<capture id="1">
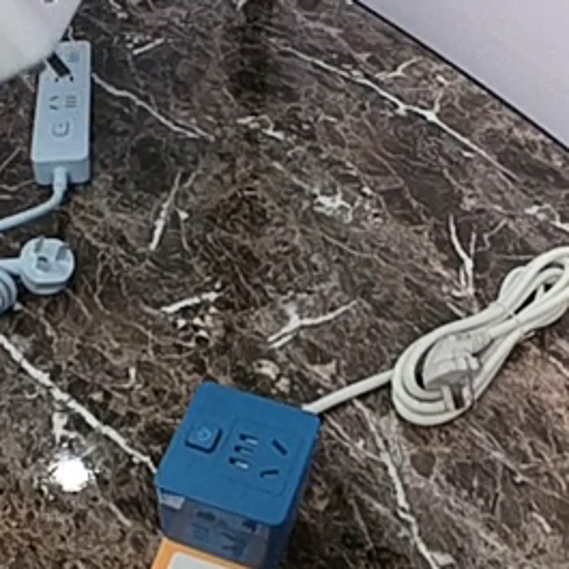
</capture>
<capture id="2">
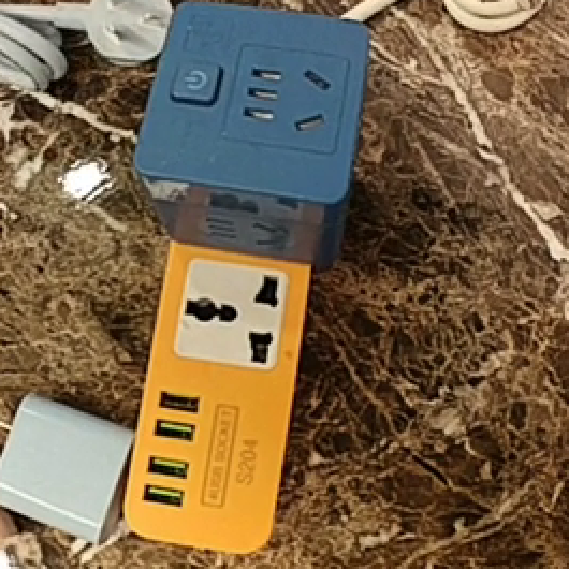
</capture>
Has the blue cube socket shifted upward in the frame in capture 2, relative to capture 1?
yes
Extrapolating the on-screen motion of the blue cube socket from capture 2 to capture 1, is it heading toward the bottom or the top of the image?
the bottom
